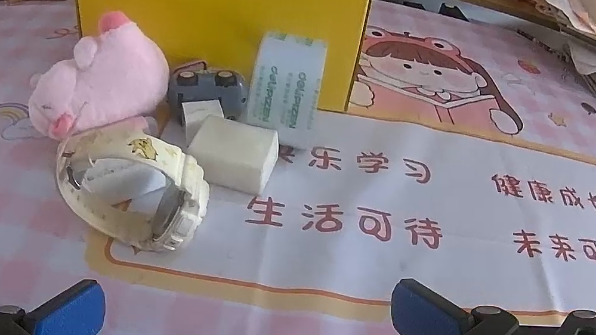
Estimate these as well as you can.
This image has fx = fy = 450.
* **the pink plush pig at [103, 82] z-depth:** 30 centimeters.
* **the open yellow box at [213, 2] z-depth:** 33 centimeters.
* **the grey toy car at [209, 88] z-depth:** 34 centimeters.
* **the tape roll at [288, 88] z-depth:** 29 centimeters.
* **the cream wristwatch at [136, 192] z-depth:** 23 centimeters.
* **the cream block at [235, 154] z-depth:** 29 centimeters.
